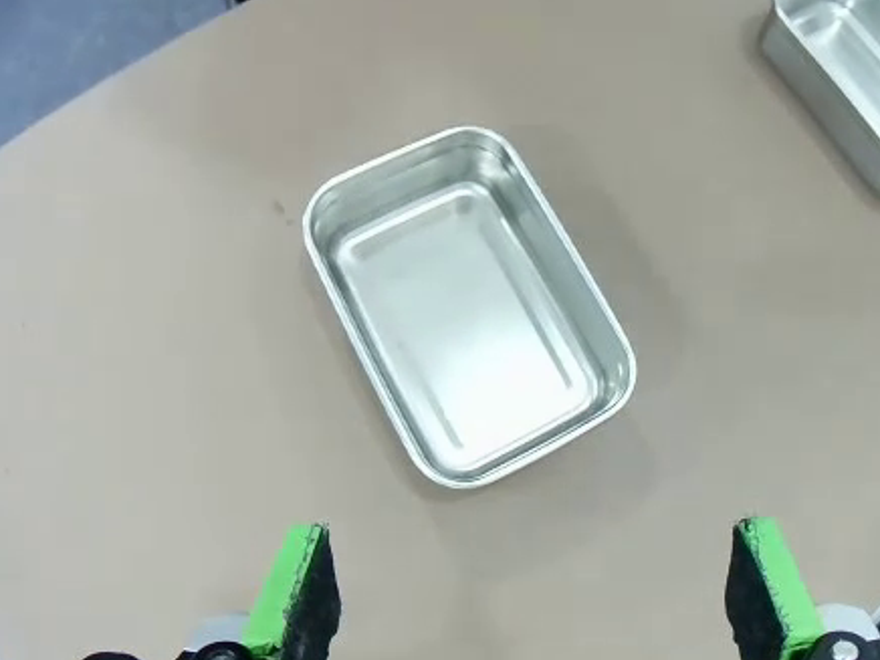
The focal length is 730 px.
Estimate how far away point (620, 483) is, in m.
0.411
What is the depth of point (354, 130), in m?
0.454
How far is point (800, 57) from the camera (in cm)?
46.5
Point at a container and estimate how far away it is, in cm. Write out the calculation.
Location: (483, 332)
Edge pixels: (390, 154), (546, 451)
Span in pixels = sqrt((546 - 390)^2 + (451 - 154)^2) = 335 px
True span ≈ 18.8 cm
Distance from the camera = focal length * true span / span in pixels = 730 * 18.8 / 335 = 41.0 cm
